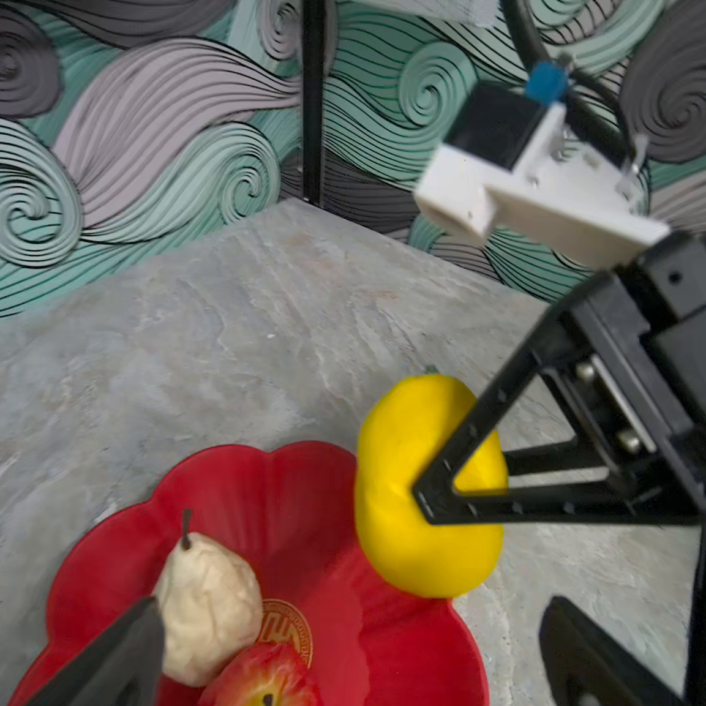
how much do i slide the jaws over and up or down so they're lined up on the red apple seen at (260,699)
(Unit: mm) Roughly is fine.
44 mm to the left and 130 mm down, then it's aligned.
If the hand keeps moving straight where it points, how far until the fingertips are level with the red apple seen at (260,699)? (Unit: mm) Roughly is fine.
Estimated 48 mm.
Does the end effector need a leftward or rightward shift to align with the smooth yellow lemon seen at (394,456)?
Easy: right.
how far do I still have to push forward to be even with the smooth yellow lemon seen at (394,456)
(Unit: mm) Roughly is fine.
Looks like 59 mm.
